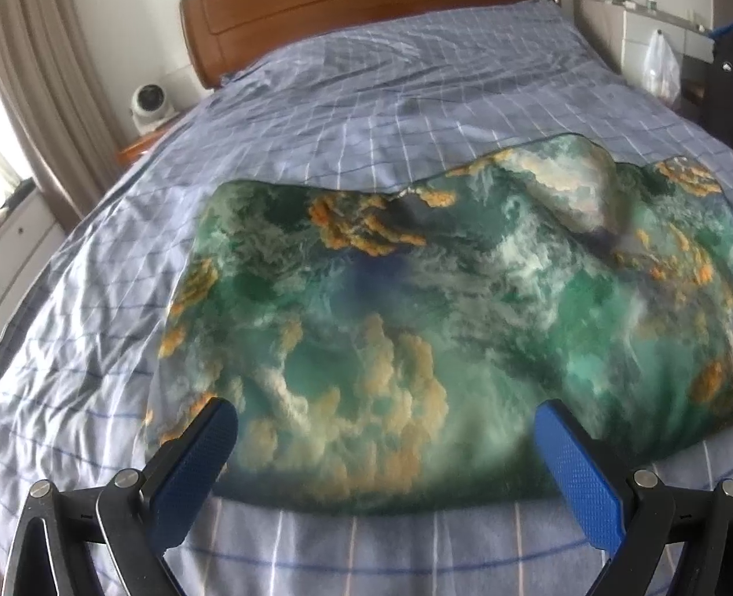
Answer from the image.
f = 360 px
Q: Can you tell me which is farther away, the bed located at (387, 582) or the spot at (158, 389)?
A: The spot at (158, 389).
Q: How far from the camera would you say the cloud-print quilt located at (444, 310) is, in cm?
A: 19.7 centimetres.
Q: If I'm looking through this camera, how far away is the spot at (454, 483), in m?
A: 0.150 metres.
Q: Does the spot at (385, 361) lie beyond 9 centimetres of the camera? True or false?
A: True.
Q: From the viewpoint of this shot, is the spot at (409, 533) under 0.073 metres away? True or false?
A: False.
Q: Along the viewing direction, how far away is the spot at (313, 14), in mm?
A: 1227 millimetres.
